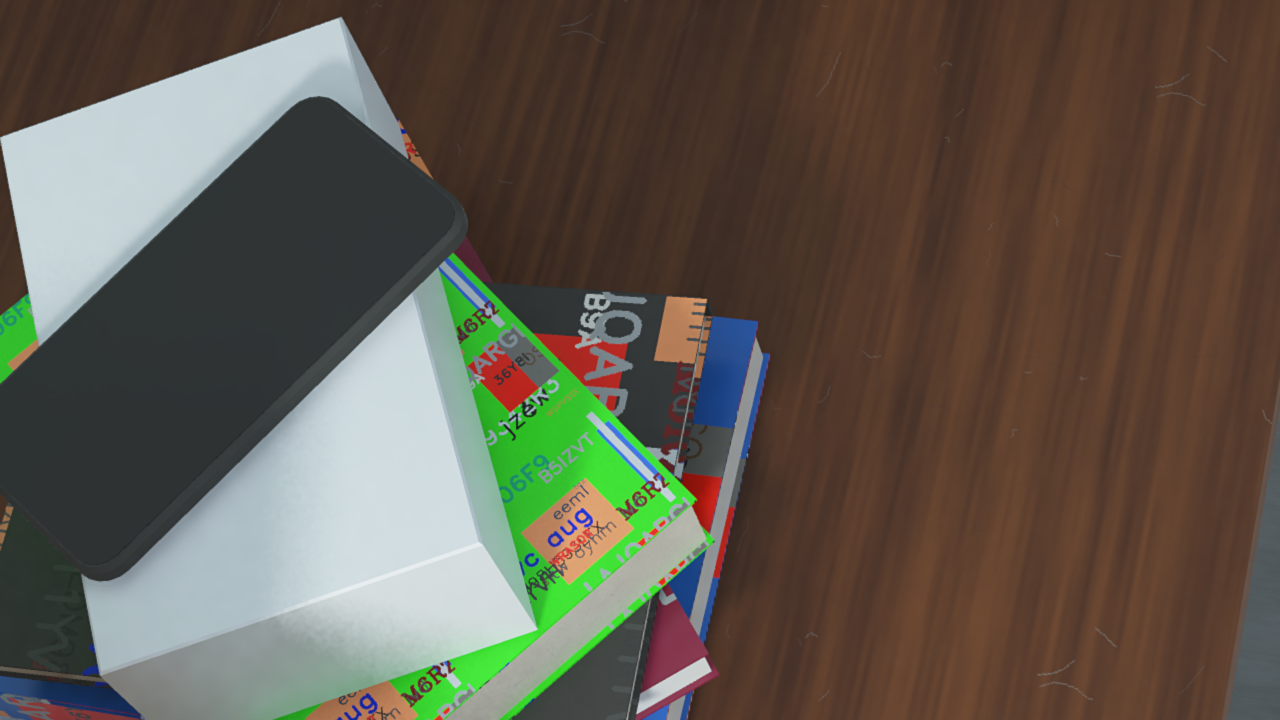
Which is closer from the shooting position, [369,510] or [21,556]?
[369,510]

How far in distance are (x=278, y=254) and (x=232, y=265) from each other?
1.3 centimetres

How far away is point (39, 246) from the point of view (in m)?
0.803

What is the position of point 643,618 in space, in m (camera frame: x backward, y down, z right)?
(-0.815, 0.076, 0.001)

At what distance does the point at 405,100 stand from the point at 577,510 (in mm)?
238

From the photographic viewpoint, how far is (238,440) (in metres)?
0.751

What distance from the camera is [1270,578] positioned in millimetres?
1413

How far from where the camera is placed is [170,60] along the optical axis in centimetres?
101.4

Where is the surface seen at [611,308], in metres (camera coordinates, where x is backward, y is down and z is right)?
(-0.864, -0.016, -0.009)

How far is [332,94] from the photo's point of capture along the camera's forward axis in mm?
807

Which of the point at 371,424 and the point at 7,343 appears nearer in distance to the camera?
the point at 371,424

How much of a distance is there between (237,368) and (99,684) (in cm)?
14.5

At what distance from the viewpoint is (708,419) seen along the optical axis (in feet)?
2.865

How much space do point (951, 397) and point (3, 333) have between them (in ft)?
0.986

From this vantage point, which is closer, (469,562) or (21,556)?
(469,562)

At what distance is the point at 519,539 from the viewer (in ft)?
2.625

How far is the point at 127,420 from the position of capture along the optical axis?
761mm
